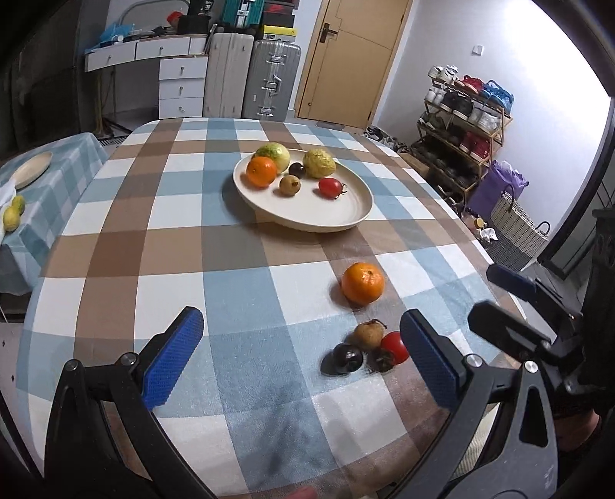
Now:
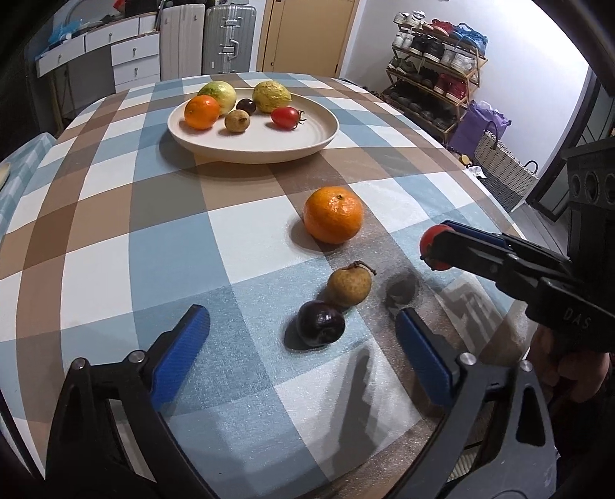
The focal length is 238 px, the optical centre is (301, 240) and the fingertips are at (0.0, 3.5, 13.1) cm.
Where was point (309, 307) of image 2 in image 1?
[341, 347]
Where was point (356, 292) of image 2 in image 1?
[373, 340]
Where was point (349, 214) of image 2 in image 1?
[375, 286]
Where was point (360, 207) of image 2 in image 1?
[382, 278]
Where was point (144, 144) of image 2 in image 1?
[207, 189]
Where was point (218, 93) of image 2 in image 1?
[276, 156]
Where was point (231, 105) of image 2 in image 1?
[285, 167]
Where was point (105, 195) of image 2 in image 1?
[175, 231]
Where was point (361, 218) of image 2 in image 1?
[382, 287]
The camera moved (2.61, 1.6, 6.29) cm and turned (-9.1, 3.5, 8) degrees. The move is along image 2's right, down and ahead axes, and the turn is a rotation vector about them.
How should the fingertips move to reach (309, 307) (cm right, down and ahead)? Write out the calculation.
Match in image 1: (341, 347)
Lens distortion: too large to triangulate
Depth by eye ≈ 11.8 cm
Right of the camera = (x - centre x) · depth / focal length = (309 - 301) · 11.8 / 238 = 0.4 cm
Down from the camera = (y - centre y) · depth / focal length = (307 - 240) · 11.8 / 238 = 3.3 cm
From the fingertips = (right, down, depth) - fingertips = (0.4, 3.3, 11.8) - (0.0, 3.5, 13.1) = (0.4, -0.2, -1.3) cm
Would the fingertips close on that exact spot? yes
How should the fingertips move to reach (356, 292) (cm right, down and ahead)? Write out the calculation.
Match in image 1: (373, 340)
Lens distortion: too large to triangulate
Depth by eye ≈ 12.7 cm
Right of the camera ≈ 3.1 cm
Down from the camera ≈ 2.9 cm
From the fingertips = (right, down, depth) - fingertips = (3.1, 2.9, 12.7) - (0.0, 3.5, 13.1) = (3.1, -0.6, -0.4) cm
Would the fingertips close on that exact spot? maybe
